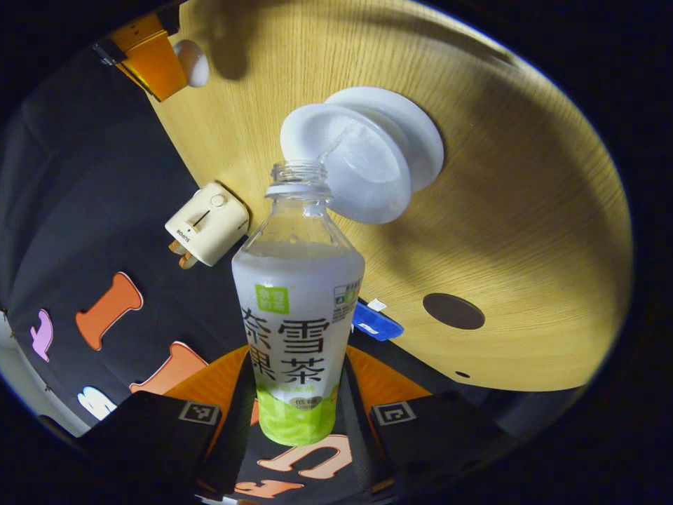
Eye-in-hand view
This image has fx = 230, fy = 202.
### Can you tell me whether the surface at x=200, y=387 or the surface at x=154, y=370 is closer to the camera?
surface at x=200, y=387

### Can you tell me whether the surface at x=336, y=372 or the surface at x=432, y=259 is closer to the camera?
surface at x=336, y=372

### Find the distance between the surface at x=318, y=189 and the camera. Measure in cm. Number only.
8.7

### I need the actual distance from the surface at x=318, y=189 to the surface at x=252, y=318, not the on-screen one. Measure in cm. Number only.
6.5

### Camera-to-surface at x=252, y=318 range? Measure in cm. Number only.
8.0

